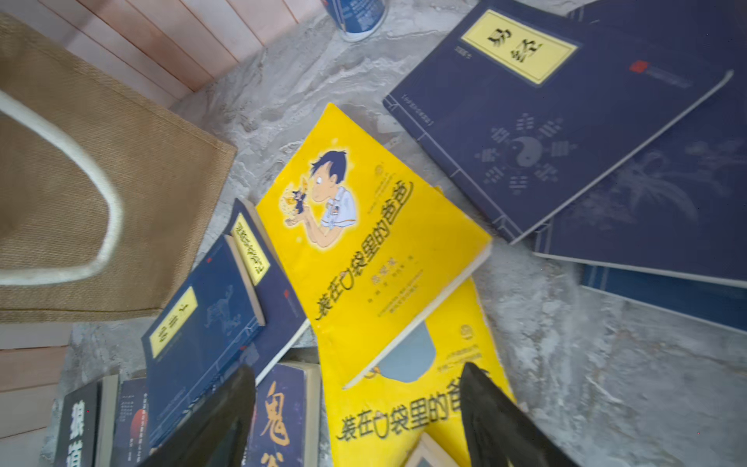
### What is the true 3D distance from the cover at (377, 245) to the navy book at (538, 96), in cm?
I'd say 16.3 centimetres.

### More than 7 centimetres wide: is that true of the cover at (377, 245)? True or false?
true

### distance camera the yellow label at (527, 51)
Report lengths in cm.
I'd say 20.9 centimetres.

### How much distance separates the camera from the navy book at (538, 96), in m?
The depth is 0.199 metres.

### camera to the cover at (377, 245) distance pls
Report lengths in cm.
Estimated at 21.7 centimetres.

